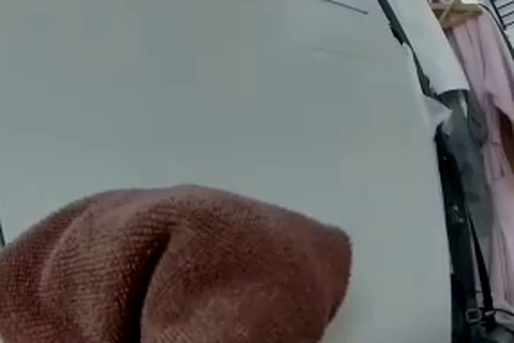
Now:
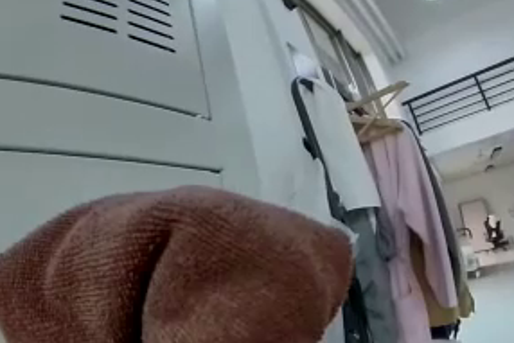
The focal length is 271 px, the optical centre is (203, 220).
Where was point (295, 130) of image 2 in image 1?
[381, 17]
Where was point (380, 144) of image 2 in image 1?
[461, 29]
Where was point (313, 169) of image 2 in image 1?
[402, 53]
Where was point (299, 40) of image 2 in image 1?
out of view
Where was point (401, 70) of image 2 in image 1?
out of view
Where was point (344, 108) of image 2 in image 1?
out of view
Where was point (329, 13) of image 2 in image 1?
out of view
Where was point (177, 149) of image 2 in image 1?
out of view
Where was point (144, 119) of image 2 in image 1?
out of view
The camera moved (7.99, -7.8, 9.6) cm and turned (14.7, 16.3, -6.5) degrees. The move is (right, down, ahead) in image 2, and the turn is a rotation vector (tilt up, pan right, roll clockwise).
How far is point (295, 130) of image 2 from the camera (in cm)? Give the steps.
In image 1: (381, 17)
Lens distortion: too large to triangulate
Depth: about 70.2 cm
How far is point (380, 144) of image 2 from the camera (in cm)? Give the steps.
In image 1: (461, 29)
Lens distortion: too large to triangulate
Depth: about 71.8 cm
